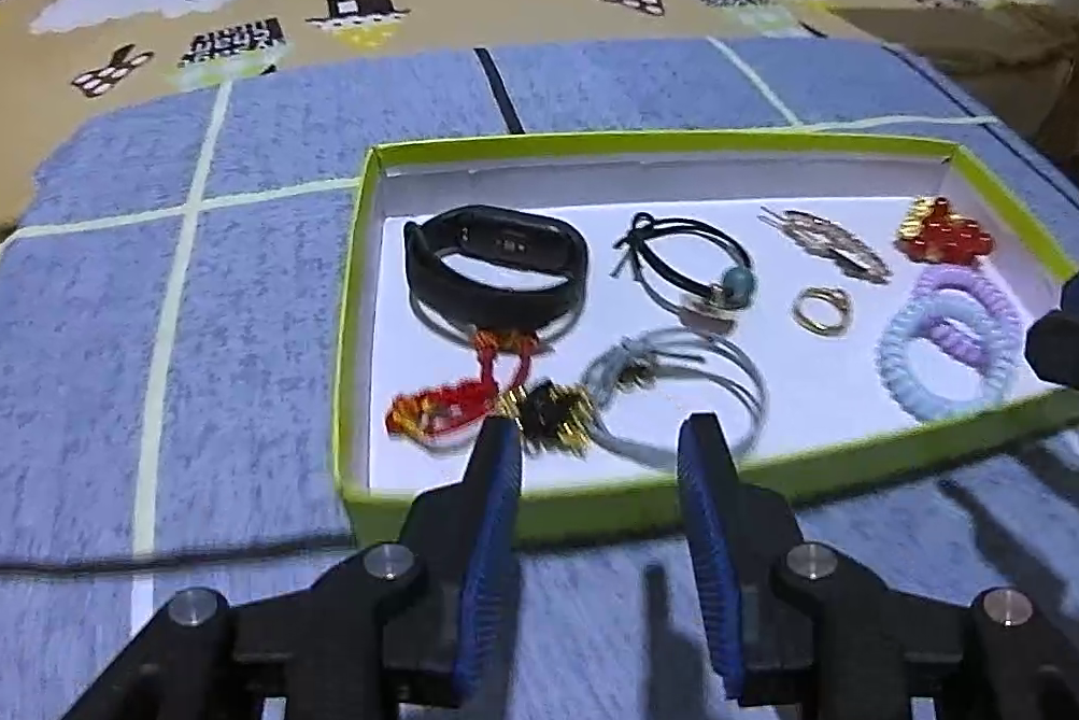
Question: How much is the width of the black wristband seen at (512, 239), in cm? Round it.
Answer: Around 6 cm, I'd say.

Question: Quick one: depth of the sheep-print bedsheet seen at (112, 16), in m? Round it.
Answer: 0.60 m from the camera.

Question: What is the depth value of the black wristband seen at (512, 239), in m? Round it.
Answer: Approximately 0.24 m.

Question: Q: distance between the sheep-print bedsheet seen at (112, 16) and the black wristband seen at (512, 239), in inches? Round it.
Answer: It's about 28 in.

